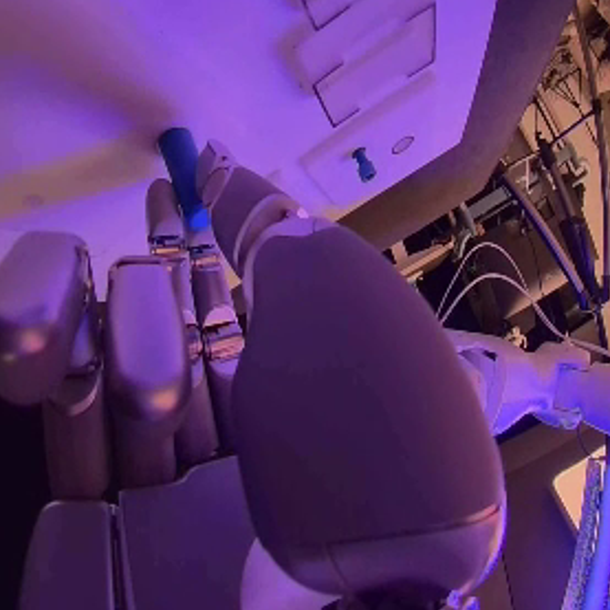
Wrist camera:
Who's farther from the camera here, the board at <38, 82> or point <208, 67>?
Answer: Point <208, 67>.
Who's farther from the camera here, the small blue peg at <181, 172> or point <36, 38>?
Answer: The small blue peg at <181, 172>.
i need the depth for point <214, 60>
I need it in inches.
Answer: 4.3 in.
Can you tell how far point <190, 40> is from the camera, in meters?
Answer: 0.095 m.
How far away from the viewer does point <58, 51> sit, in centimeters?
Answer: 6.7 cm.
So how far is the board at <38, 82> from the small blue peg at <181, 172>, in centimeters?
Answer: 7.1 cm.
